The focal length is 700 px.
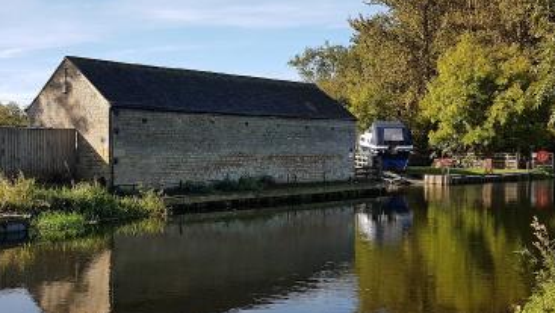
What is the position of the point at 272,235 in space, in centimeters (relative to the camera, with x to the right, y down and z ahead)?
(-14, 233, 2093)

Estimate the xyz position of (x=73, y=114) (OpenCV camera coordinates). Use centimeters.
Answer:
(-843, -176, 2850)

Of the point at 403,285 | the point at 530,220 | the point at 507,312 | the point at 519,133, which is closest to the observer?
the point at 507,312

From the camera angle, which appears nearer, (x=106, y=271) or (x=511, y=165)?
(x=106, y=271)

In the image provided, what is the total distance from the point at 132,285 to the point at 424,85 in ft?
139

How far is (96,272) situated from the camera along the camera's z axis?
14167 mm

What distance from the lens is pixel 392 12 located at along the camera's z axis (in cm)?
5306

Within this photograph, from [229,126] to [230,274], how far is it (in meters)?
18.0

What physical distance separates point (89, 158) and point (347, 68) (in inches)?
2078

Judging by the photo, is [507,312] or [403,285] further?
[403,285]

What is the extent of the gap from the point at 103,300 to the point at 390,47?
42.8 meters

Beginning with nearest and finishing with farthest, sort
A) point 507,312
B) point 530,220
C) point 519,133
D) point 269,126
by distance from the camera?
point 507,312 < point 530,220 < point 269,126 < point 519,133

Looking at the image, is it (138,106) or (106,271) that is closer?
(106,271)

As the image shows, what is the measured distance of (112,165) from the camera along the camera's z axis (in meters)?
27.0

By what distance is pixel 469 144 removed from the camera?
48883 millimetres

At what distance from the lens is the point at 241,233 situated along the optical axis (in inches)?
828

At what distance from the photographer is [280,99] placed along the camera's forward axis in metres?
36.8

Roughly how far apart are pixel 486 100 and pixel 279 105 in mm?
17403

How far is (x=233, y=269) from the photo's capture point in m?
15.1

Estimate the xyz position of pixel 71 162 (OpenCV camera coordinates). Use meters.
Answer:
(-8.32, 0.24, 27.90)

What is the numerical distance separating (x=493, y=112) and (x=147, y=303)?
37814 millimetres

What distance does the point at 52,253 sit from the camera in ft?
54.3

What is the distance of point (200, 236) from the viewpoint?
20.0 metres
